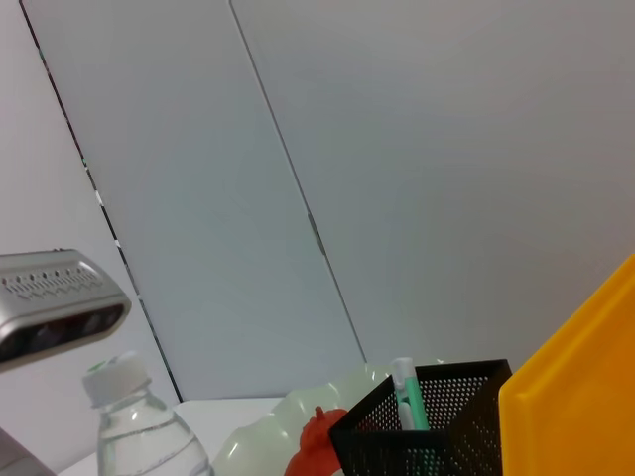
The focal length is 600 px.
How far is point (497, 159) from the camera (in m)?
0.51
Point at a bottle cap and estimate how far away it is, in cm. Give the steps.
Position in the image: (111, 381)
Opposite edges: (107, 361), (124, 397)
Size in pixels = √((124 - 107)² + (397 - 361)²) = 40 px
Physical size ≈ 2.1 cm
Depth = focal length · physical size / size in pixels = 600 · 2.1 / 40 = 31.5 cm
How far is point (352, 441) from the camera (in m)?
0.30
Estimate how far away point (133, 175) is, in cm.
85.7
